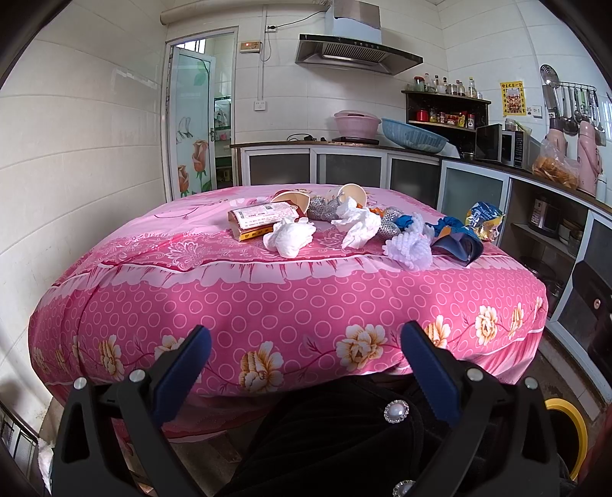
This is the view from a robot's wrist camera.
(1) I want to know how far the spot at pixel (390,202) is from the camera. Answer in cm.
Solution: 65.5
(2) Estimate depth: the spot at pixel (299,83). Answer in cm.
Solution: 154.6
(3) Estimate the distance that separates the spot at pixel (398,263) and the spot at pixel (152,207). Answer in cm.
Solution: 197.1
